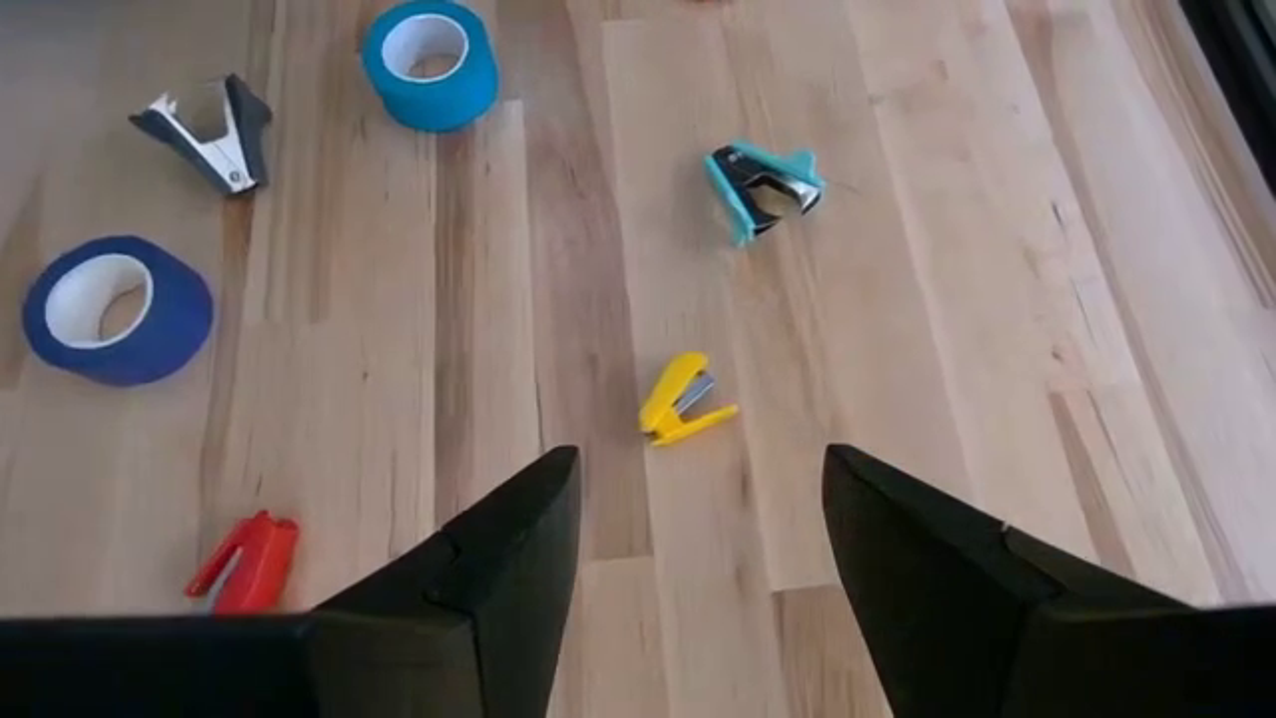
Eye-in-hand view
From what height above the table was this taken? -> It's 272 millimeters up.
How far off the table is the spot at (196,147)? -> It's 20 millimeters up.
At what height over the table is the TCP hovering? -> The tips are 163 millimeters up.
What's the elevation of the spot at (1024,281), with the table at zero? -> Its height is 0 millimeters.
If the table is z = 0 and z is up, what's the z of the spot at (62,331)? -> It's 22 millimeters up.
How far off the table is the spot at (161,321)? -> It's 22 millimeters up.
